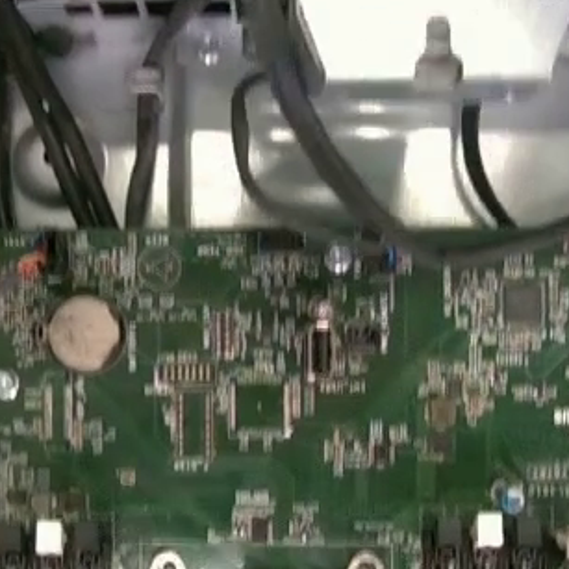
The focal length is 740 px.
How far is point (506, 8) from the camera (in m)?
0.124
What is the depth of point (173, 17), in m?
0.207
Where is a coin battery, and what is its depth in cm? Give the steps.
Position in the image: (84, 334)
Opposite edges: (57, 305), (112, 360)
Apparent size = sqrt((112 - 57)^2 + (360 - 305)^2) = 78 px
Actual size ≈ 2.2 cm
Depth = focal length * actual size / apparent size = 740 * 2.2 / 78 = 20.9 cm
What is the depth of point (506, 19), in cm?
12.4
